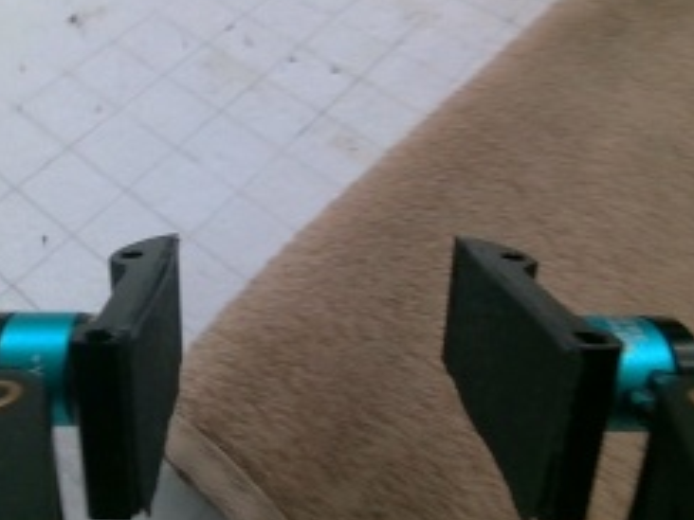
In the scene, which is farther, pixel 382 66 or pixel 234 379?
pixel 382 66

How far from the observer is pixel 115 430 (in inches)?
2.75

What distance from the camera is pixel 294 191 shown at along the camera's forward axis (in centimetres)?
17.0

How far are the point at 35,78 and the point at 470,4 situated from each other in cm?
15.1

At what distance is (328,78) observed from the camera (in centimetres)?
19.6

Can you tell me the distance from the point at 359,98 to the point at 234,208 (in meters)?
0.058

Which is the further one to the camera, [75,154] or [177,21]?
[177,21]

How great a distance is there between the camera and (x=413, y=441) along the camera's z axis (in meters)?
0.119

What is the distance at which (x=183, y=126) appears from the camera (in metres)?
0.177

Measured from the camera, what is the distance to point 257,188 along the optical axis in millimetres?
168

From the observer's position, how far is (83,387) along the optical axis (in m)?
0.068

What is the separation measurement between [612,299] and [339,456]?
0.083m

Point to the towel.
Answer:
(536,129)

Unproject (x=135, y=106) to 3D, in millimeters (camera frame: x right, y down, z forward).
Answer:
(-64, -46, 178)

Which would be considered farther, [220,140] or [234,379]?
[220,140]

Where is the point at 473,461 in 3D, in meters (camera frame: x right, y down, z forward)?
(0.023, 0.037, 0.117)

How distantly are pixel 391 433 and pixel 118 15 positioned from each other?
163mm

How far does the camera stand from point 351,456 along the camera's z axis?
0.378 ft
